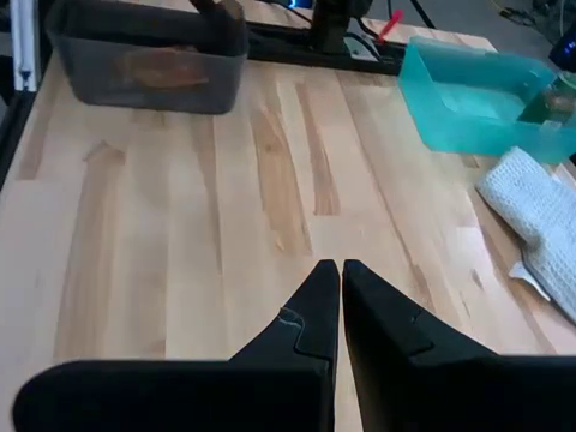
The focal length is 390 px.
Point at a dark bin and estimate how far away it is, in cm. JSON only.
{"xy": [150, 59], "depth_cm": 40.4}
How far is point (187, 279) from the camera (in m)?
0.334
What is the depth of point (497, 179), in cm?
49.3
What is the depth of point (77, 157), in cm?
38.5
